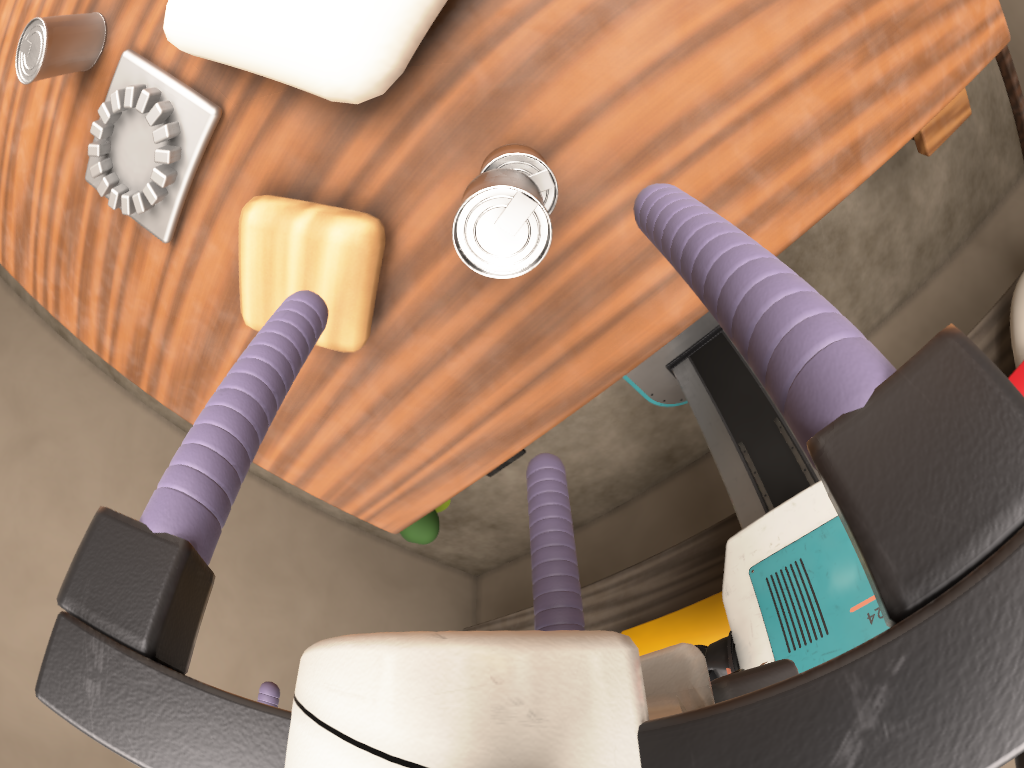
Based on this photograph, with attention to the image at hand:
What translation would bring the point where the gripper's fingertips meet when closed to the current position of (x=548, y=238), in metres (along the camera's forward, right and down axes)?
(0.088, 0.025, -0.068)

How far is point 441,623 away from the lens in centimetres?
211.7

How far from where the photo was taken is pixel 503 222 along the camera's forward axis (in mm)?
220

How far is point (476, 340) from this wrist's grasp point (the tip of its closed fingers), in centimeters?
27.5

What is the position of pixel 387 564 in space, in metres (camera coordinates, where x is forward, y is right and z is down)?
(2.133, -0.714, 1.035)

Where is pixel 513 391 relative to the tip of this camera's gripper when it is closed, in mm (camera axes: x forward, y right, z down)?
(316, 6, 25)

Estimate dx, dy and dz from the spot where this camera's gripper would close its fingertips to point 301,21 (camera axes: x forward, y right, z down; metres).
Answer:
(0.018, -0.125, -0.206)

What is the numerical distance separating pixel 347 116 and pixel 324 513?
2.200 metres

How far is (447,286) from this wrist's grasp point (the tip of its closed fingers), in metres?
0.250

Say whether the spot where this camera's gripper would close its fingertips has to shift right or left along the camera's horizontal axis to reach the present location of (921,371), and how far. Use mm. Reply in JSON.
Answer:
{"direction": "right", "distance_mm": 48}

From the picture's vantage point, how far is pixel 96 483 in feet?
3.705

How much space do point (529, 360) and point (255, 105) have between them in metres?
0.368

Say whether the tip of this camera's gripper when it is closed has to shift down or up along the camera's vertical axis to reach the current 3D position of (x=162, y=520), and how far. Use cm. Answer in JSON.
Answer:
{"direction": "down", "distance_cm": 4.1}

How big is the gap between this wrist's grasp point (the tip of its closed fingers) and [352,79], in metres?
0.208

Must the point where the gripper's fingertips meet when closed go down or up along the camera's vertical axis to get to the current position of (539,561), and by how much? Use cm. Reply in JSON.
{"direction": "down", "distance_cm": 7.9}

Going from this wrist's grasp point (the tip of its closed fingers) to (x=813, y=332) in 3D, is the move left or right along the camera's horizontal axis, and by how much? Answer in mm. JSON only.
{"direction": "right", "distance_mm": 43}

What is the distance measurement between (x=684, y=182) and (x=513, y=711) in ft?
1.238

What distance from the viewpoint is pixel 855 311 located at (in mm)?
1277

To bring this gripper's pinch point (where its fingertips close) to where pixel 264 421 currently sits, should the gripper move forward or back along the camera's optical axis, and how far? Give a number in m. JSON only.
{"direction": "back", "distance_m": 0.055}

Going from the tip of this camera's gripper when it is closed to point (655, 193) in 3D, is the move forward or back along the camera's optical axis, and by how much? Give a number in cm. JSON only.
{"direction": "back", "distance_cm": 4.5}
